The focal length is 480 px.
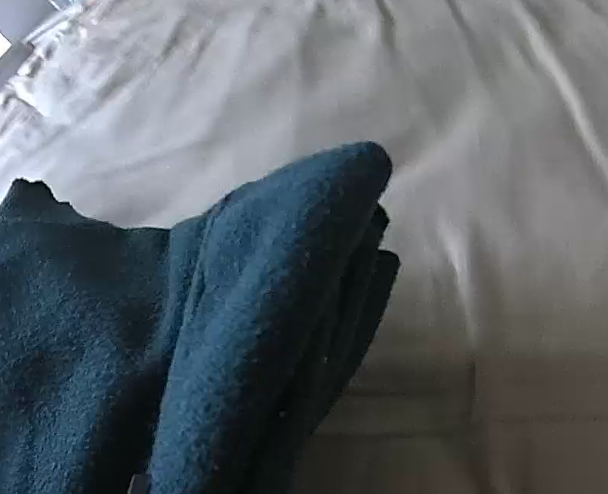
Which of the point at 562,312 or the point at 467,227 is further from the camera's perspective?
the point at 467,227

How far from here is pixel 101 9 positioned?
0.926m

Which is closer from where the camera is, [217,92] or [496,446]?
[496,446]

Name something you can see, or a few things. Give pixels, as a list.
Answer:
- garment (116, 334)

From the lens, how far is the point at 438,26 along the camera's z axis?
1.258 feet

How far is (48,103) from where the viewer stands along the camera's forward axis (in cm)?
62.8

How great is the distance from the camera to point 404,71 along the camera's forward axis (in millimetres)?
349

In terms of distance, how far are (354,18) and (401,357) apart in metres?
0.370

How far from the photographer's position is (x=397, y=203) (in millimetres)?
257

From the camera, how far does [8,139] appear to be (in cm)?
60.6

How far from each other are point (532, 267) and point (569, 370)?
2.06 inches

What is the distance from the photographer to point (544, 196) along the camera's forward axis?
228 millimetres

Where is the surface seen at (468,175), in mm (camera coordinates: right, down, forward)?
(93, -44, 253)

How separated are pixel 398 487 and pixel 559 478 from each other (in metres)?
0.066

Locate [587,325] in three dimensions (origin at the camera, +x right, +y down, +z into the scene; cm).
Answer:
(12.6, 2.4, 17.8)

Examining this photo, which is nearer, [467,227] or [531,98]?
[467,227]

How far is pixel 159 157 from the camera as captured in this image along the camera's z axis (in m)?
0.381

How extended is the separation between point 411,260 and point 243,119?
20.7 cm
